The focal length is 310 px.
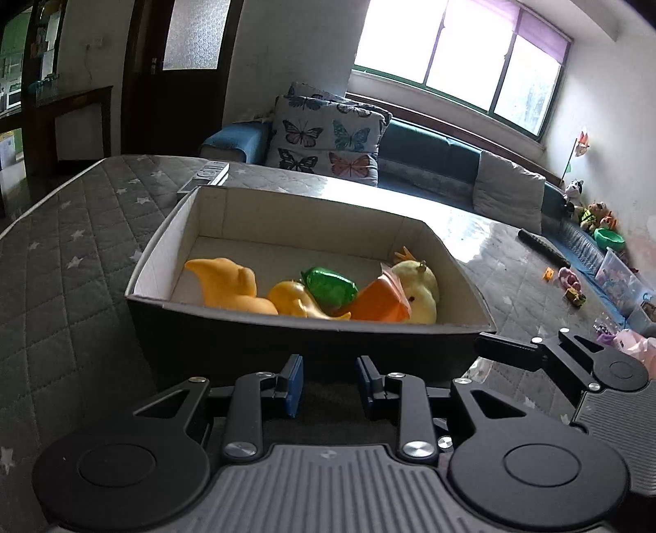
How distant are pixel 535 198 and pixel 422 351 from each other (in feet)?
7.153

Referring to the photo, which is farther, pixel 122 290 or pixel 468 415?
pixel 122 290

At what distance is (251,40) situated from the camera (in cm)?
141.3

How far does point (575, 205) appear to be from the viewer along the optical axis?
1.803 metres

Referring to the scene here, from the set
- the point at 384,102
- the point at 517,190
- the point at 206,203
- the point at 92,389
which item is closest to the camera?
the point at 92,389

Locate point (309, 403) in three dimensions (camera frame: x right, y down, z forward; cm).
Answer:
(-1.6, 8.8, 22.2)

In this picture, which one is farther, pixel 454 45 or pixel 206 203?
pixel 454 45

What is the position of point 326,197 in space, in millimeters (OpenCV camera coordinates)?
(-8, -164, 528)

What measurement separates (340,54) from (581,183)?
7.026 ft

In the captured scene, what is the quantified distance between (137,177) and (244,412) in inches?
22.40

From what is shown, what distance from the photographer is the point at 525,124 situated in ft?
7.313

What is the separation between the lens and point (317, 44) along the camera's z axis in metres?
1.465

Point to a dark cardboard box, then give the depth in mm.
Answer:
(287, 340), 193 mm

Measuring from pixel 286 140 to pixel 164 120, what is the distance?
3.982ft

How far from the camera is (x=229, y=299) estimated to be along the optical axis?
0.726 ft

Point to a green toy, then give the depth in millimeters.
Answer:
(328, 287), 264 millimeters

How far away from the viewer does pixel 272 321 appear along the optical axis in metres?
0.182

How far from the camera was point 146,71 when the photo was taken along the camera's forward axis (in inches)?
62.81

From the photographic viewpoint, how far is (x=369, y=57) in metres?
2.045

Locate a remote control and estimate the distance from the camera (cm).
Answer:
(205, 176), 46.5 cm

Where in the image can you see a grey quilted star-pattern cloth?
(62, 246)

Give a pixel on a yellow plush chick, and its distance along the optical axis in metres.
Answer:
(418, 291), 0.276 metres
